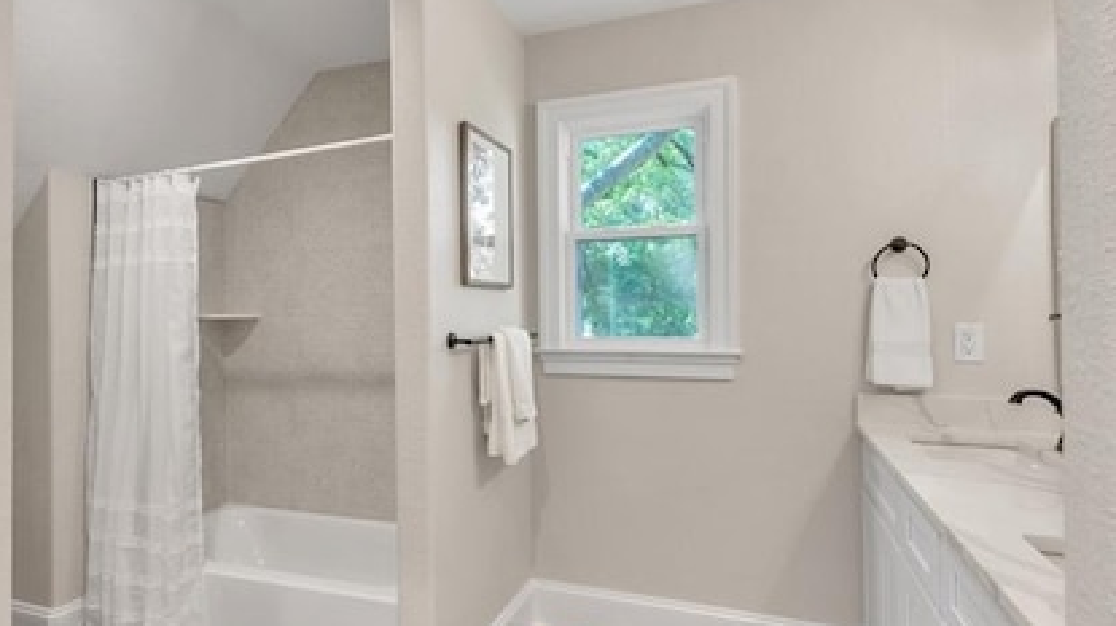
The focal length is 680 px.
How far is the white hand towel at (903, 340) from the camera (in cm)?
226.0
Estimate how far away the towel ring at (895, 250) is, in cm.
228.7
